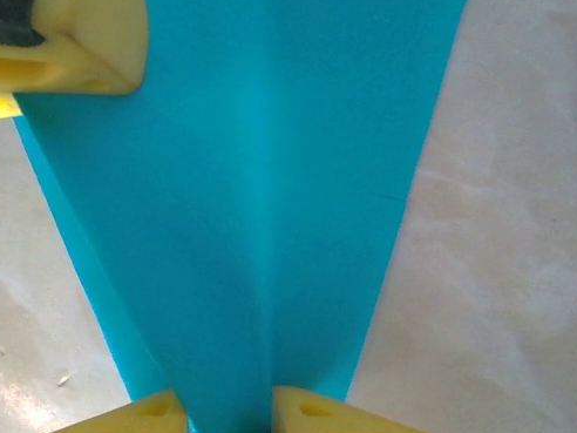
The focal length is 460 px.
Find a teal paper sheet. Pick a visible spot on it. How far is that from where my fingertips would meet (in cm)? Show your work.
Where the fingertips would meet: at (237, 409), depth ≈ 9.3 cm
Teal paper sheet: at (225, 200), depth ≈ 10.1 cm
Forward = object depth − fingertip depth = 10.1 − 9.3 = 0.8 cm
Right of the fingertips ≈ -0.3 cm
Down from the fingertips ≈ -4.3 cm
Total distance = √(forward² + right² + down²) = √(0.8² + (-0.3)² + (-4.3)²) = 4.4 cm
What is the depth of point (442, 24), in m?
0.101
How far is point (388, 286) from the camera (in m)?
0.099
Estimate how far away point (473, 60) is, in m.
0.102
